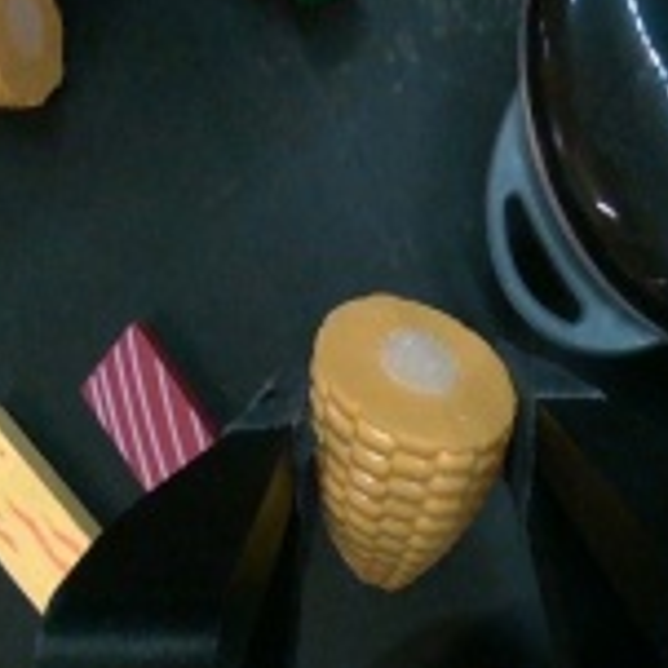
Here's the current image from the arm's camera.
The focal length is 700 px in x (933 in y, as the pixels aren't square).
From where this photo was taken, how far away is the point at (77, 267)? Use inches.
roughly 9.3 inches
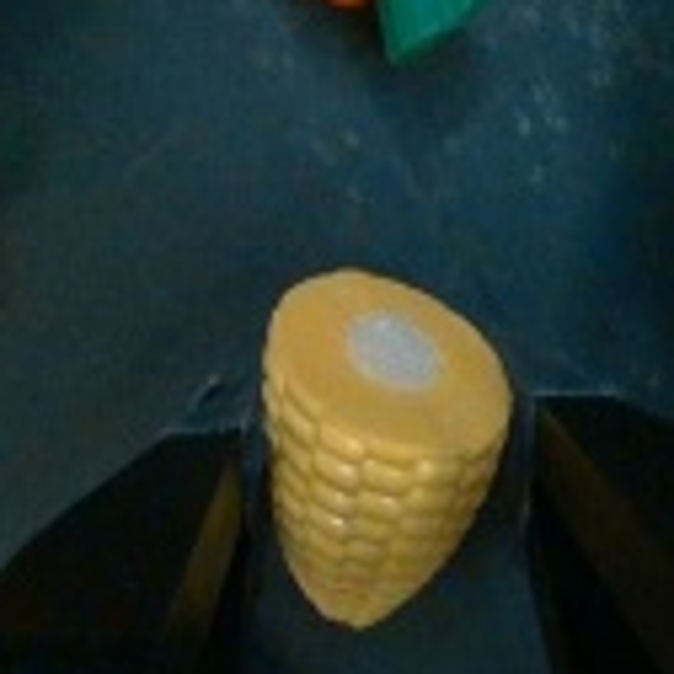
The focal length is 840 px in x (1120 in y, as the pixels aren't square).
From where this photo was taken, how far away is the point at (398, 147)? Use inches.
roughly 6.7 inches
